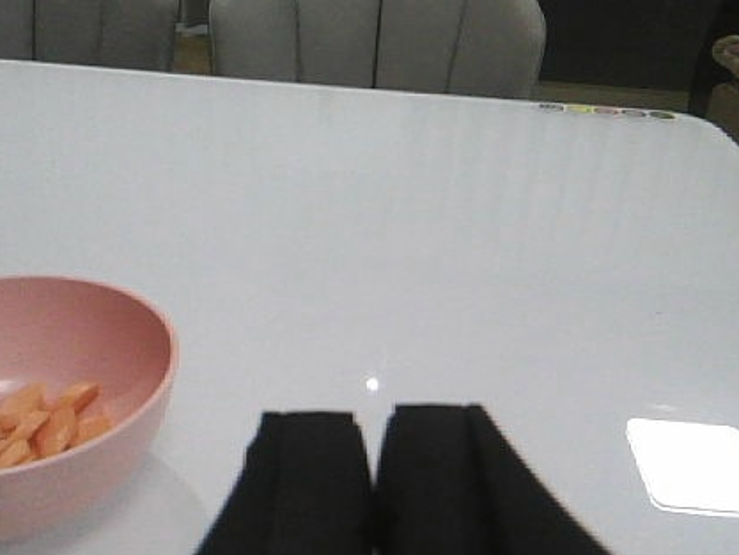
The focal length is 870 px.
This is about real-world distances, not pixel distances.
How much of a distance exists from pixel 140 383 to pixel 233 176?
0.316m

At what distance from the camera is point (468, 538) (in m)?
0.086

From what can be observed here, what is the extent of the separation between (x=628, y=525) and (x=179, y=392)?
0.215 meters

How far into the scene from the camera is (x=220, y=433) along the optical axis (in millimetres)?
407

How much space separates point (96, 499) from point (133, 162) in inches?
16.02

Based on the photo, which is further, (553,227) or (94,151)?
(94,151)

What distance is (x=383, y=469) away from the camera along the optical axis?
97 mm

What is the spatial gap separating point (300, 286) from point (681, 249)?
0.284 meters

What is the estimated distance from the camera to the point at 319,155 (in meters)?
0.737

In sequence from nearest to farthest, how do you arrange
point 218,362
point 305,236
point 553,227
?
point 218,362
point 305,236
point 553,227

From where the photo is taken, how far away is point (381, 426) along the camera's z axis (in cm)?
41.9

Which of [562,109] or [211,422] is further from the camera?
[562,109]

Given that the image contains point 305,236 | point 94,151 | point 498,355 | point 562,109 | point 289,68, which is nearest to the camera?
point 498,355

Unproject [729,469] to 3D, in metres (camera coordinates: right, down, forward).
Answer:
(0.169, 0.089, 0.421)

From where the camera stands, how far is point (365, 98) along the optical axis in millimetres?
894

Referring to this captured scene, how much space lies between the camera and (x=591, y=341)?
1.670ft

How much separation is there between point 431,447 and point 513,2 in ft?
3.958

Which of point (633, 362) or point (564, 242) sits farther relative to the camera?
point (564, 242)

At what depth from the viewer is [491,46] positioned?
4.091 feet

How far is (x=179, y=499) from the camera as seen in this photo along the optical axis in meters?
0.369

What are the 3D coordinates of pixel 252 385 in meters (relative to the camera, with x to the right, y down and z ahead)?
(-0.059, 0.054, 0.441)

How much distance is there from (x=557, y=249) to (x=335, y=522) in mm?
546

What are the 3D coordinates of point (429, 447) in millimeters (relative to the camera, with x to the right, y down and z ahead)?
(7, 19, 99)
